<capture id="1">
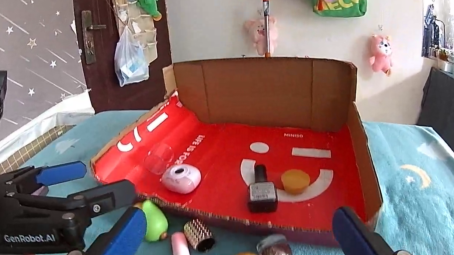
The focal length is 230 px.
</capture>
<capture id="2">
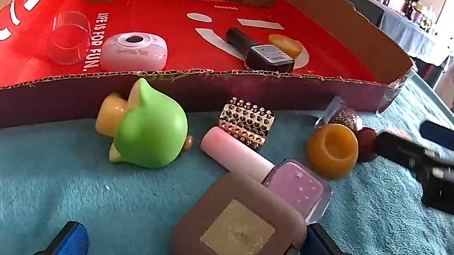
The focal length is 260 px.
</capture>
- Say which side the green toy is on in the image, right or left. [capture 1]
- left
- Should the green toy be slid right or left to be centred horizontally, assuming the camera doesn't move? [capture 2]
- right
